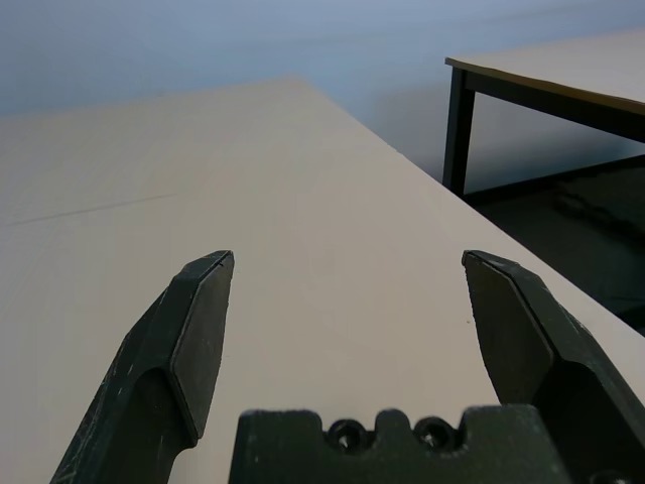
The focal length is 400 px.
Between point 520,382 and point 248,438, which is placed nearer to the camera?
point 248,438

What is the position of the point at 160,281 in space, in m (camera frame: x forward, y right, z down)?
(0.302, -0.119, 0.030)

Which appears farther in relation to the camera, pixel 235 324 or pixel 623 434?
pixel 235 324

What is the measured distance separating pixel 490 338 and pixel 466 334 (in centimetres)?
12.8

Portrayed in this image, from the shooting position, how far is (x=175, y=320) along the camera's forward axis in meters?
0.087

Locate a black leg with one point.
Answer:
[458, 126]

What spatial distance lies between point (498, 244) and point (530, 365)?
0.759ft

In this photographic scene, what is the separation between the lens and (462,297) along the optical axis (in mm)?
252

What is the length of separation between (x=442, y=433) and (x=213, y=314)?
66 millimetres

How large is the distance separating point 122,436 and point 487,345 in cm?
9.0

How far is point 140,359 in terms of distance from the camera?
7.7cm

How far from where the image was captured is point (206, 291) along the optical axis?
0.101 metres

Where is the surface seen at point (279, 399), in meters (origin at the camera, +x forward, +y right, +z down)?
(0.203, -0.019, 0.080)

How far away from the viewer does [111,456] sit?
0.064m

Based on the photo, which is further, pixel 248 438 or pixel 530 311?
pixel 530 311

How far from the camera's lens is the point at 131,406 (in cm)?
7.0

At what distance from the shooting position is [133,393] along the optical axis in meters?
0.072

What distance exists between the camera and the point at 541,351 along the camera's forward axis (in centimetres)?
8.1
